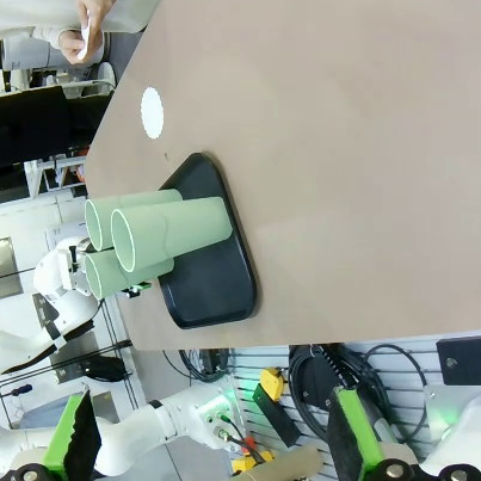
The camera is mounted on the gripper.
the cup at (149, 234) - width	7 centimeters
